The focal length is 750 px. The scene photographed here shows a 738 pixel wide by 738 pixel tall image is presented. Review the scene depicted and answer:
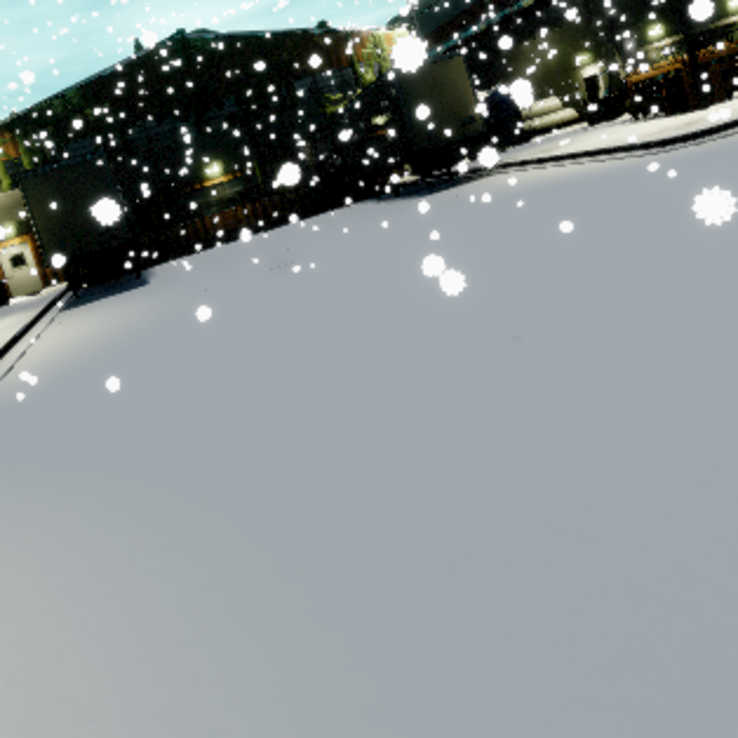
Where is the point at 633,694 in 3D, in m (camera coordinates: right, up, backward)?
(0.85, -1.04, -2.78)

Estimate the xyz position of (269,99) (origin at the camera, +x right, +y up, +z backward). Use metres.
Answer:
(-5.16, 13.86, -36.63)

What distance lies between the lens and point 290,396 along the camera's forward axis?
23.2 ft

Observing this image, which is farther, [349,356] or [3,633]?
[349,356]

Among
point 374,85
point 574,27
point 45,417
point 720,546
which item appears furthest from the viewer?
point 574,27

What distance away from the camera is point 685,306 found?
21.2 feet

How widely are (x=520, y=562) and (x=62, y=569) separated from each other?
288 centimetres

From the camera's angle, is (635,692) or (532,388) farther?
(532,388)

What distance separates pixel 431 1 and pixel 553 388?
50.4 m

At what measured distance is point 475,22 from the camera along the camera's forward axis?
4526cm

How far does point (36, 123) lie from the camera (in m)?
33.6

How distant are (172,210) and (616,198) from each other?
28.0 m

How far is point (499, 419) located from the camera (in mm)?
5241

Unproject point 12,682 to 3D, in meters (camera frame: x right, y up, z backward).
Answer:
(-1.74, -1.49, -3.75)

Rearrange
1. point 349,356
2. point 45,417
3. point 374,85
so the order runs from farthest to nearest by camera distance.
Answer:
point 374,85 → point 45,417 → point 349,356

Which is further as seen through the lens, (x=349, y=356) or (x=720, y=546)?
(x=349, y=356)

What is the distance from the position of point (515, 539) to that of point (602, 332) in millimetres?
3036

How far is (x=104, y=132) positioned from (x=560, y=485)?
117 ft

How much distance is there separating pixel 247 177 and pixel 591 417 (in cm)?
3485

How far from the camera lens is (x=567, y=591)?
3366mm

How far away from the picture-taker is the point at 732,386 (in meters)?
4.78

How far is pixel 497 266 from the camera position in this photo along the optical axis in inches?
400

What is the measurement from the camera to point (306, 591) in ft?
12.7
